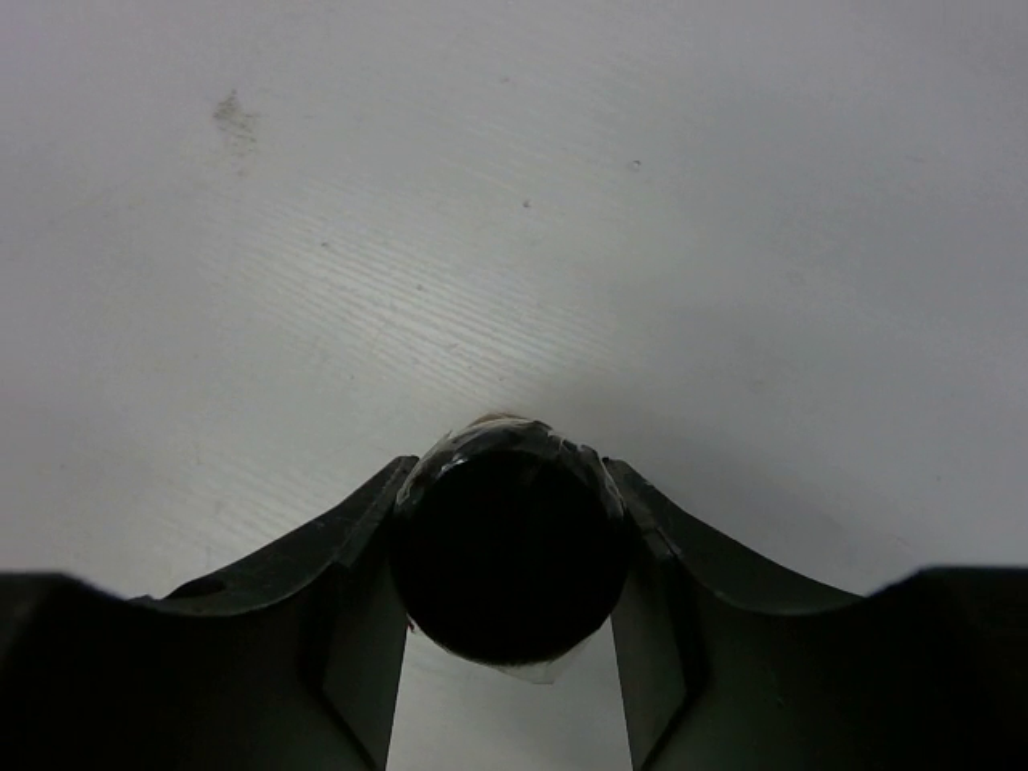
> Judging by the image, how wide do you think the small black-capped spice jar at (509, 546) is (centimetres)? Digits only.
4.0
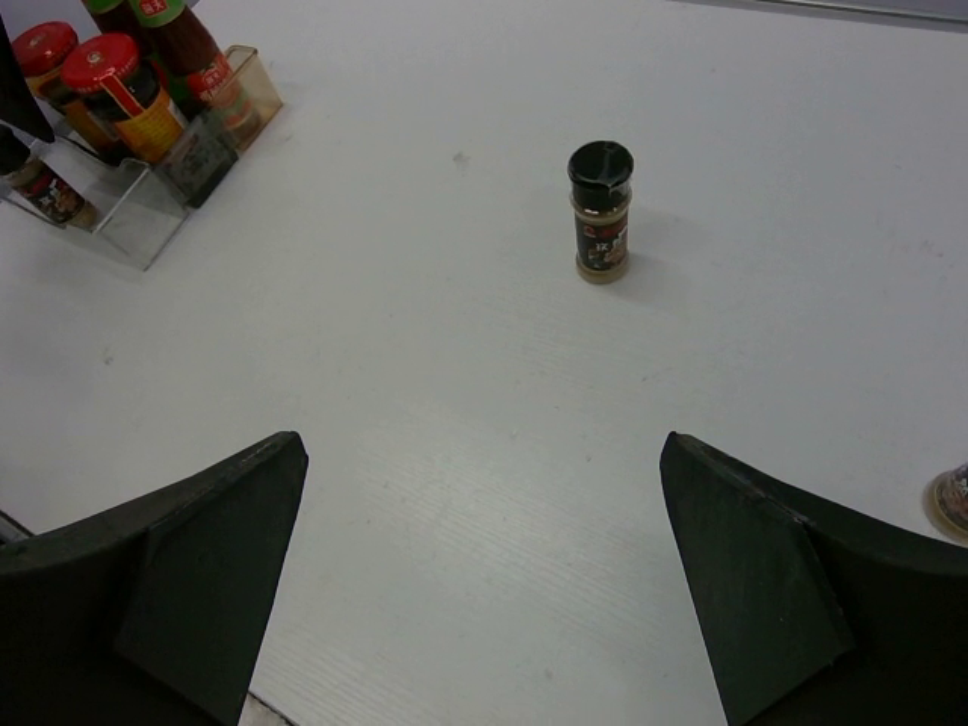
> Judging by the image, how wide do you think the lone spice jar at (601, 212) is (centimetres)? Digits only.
3.5
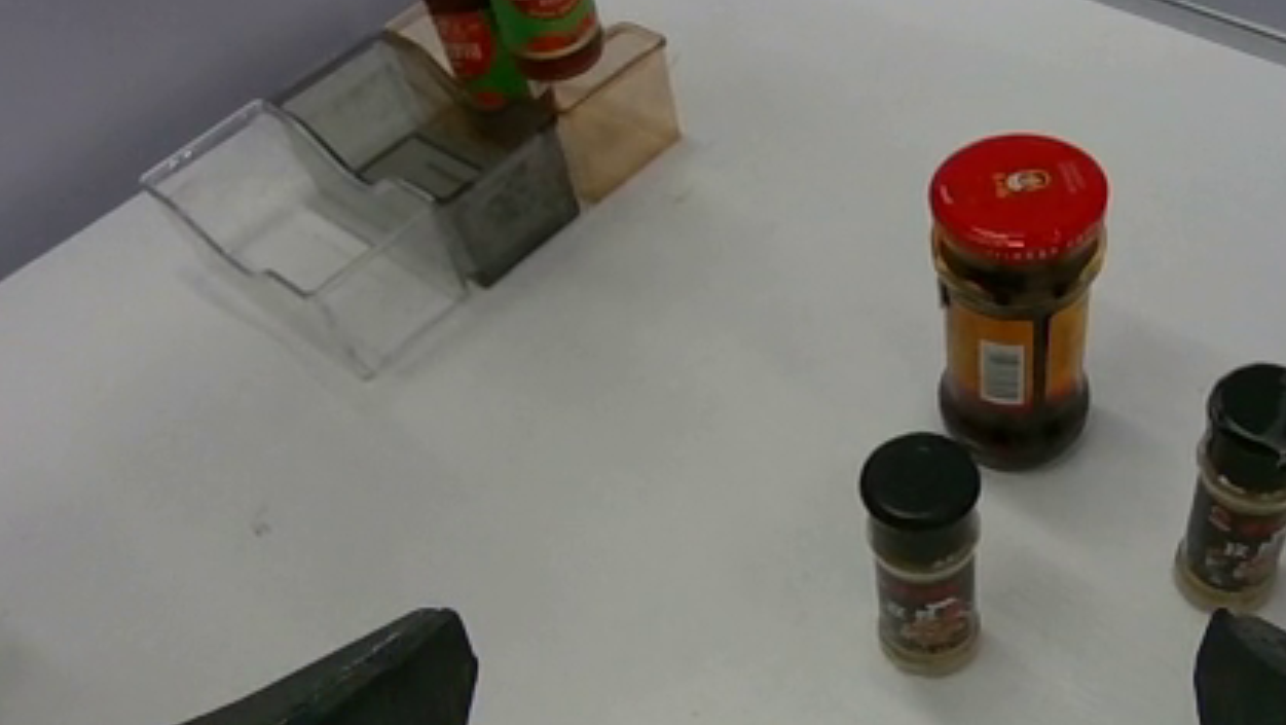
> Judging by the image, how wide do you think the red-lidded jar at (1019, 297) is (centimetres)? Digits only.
5.6
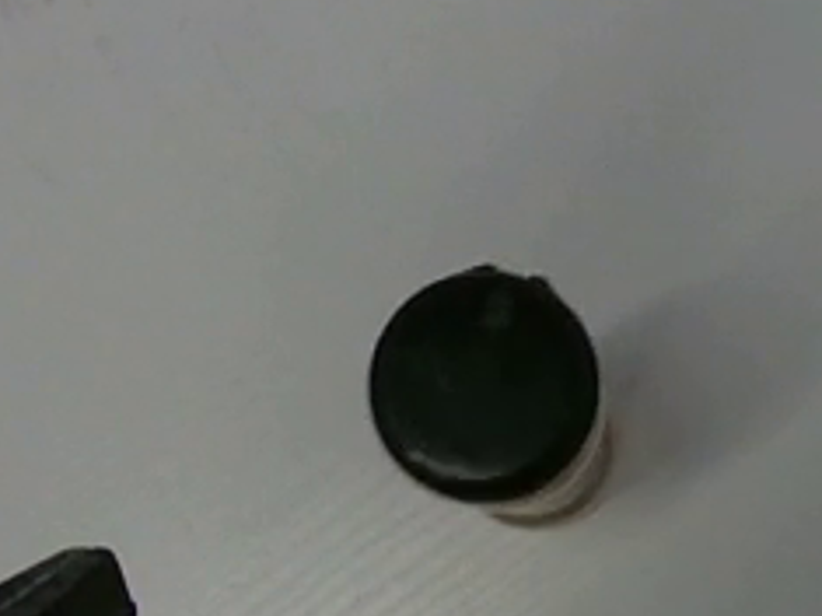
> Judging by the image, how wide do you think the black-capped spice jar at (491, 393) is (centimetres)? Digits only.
4.1
